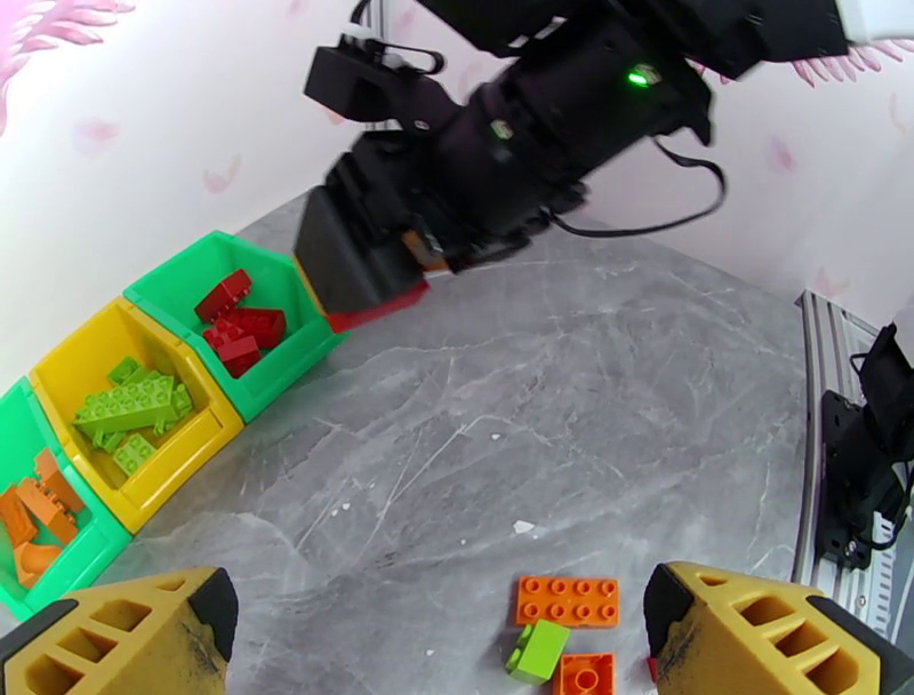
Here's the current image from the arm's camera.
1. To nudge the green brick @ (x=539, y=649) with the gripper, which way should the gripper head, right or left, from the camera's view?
Right
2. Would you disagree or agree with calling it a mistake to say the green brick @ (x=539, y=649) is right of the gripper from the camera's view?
Disagree
